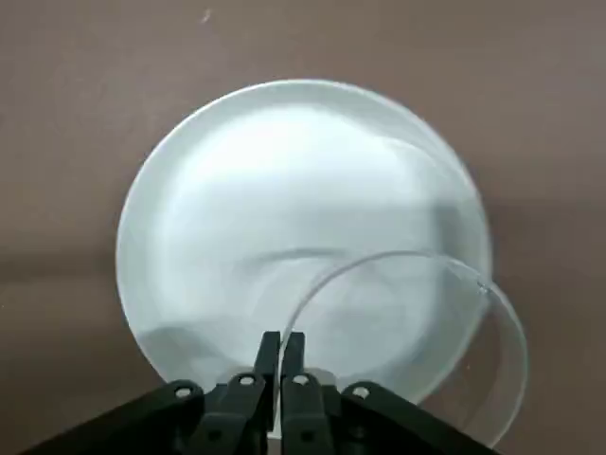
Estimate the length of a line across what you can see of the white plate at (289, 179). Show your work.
Physical size ≈ 17.4 cm
Edges: (118, 282), (450, 148)
Apparent size = √((450 - 118)² + (282 - 148)²) = 358 px
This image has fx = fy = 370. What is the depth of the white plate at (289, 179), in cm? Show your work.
Distance = focal length × physical size / apparent size = 370 × 17.4 / 358 = 18.0 cm
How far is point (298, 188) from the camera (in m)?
0.185
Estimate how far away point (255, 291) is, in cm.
19.7
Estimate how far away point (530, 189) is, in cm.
19.1
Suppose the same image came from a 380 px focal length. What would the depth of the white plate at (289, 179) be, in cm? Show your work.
Distance = focal length × physical size / apparent size = 380 × 17.4 / 358 = 18.5 cm
